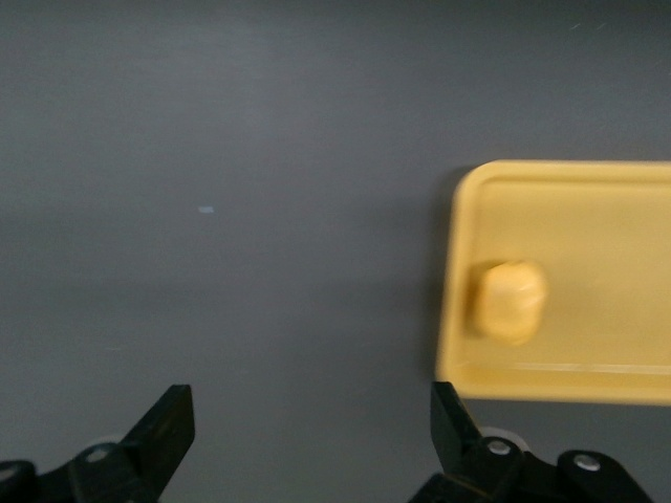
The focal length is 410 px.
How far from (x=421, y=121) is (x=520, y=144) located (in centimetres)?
10.1

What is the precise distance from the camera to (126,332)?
48.7 cm

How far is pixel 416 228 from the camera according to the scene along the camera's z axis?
0.433 meters

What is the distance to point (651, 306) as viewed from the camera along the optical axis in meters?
0.445

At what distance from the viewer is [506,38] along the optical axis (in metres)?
0.375

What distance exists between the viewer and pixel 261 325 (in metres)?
0.475

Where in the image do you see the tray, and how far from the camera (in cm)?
(608, 220), 41.9 cm

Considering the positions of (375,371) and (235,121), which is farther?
(375,371)

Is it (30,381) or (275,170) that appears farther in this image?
(30,381)

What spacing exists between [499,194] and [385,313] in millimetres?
178

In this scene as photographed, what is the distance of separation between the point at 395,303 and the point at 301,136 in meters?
0.208

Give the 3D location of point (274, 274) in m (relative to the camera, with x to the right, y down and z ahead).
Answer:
(-0.072, 0.020, 0.456)

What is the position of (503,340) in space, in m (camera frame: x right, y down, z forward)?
(0.172, 0.088, 0.422)

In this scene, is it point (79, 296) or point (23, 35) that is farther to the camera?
point (79, 296)

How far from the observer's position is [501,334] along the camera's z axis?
41.6 cm

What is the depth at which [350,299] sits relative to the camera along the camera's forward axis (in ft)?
1.511

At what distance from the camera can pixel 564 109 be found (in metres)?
0.391

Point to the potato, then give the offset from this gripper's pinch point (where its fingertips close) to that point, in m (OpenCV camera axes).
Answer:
(511, 302), offset (0.181, -0.016, 0.237)

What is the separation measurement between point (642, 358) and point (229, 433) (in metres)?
0.508
